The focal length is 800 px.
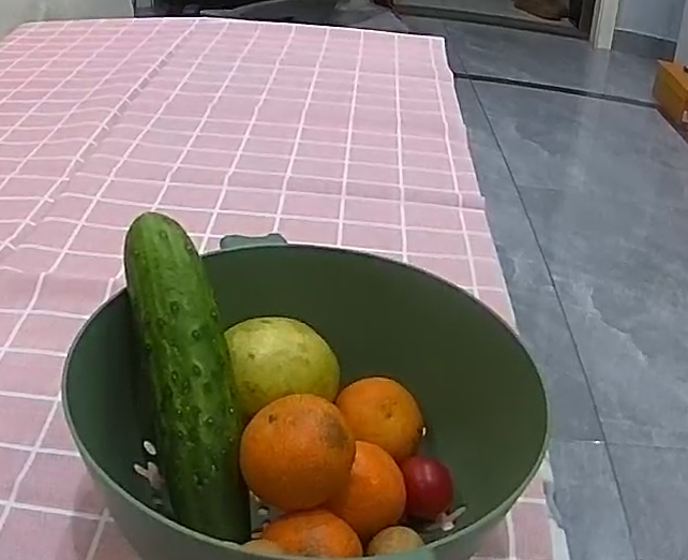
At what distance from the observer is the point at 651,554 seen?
0.88m

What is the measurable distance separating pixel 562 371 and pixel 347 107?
1.867ft

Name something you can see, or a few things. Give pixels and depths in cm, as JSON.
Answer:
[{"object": "green bowl", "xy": [495, 404], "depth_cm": 35.0}, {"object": "yellow-green fruit", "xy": [286, 356], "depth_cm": 35.3}, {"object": "cucumber", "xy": [184, 372], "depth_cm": 31.6}, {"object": "small red fruit", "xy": [428, 485], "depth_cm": 34.2}]

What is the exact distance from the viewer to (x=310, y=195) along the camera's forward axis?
0.63 metres

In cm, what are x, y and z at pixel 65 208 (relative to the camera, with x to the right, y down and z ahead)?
(-20.7, -5.7, 57.8)

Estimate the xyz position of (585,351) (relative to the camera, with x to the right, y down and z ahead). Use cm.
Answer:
(37.8, 10.3, 121.1)

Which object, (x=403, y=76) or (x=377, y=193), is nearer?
(x=377, y=193)

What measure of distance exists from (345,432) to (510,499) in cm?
7.2

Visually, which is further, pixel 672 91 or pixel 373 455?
pixel 672 91

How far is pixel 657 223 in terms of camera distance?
1.63m

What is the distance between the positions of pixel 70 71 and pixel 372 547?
0.74m

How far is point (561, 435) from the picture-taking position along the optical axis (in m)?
1.04

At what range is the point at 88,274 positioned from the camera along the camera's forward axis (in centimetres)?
50.7

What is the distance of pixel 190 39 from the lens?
3.286ft

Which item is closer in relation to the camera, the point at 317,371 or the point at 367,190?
the point at 317,371

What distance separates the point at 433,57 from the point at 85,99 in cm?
44.9

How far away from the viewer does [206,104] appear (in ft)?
2.60

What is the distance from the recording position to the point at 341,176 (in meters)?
0.66
